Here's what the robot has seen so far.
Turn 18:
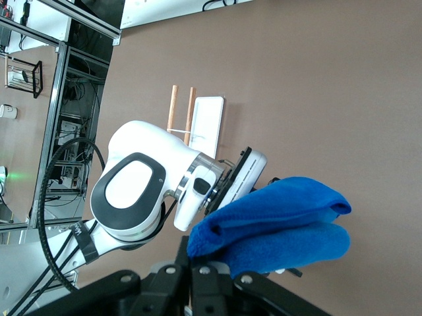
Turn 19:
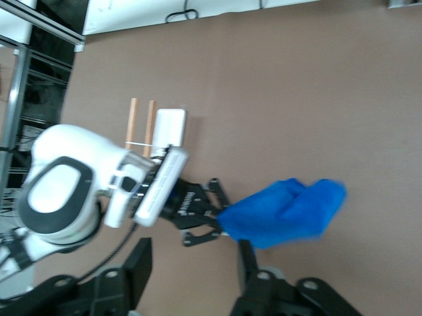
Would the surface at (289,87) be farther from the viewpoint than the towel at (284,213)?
yes

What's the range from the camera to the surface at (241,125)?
around 66.4 cm

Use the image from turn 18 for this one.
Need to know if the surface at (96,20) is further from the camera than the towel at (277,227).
yes

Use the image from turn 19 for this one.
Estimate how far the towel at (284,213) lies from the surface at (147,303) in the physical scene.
around 59.6 cm

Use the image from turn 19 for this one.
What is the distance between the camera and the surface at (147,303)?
around 77.3 cm

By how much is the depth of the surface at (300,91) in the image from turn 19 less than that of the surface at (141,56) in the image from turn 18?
44.9 cm

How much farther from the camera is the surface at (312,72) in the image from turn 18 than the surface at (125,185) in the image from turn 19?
29.0 cm

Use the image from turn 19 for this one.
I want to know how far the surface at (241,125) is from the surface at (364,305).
around 46.1 cm

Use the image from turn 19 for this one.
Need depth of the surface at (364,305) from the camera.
around 48.4 cm

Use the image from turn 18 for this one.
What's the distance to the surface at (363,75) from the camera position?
around 54.1 cm

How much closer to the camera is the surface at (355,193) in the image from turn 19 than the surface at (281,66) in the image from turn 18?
15.0 cm

